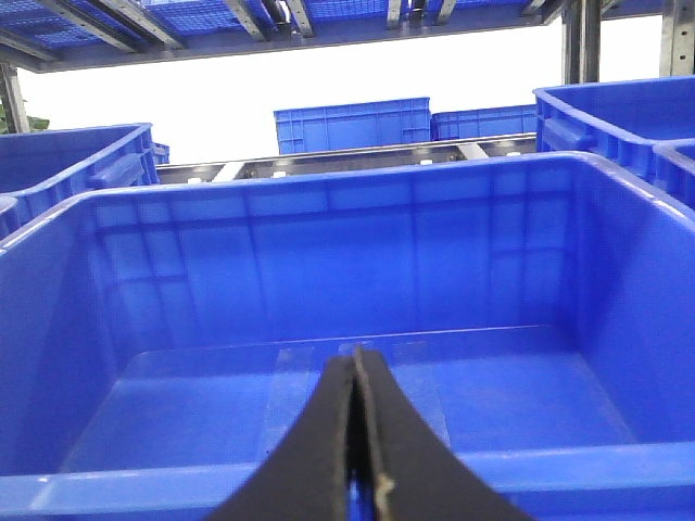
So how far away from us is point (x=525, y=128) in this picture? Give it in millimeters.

1788 millimeters

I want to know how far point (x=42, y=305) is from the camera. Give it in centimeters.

37.9 centimeters

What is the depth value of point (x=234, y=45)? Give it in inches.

78.5 inches

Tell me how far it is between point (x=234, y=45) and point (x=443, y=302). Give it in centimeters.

178.2 centimeters

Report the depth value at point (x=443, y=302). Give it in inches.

19.0 inches

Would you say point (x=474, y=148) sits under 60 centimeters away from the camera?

no

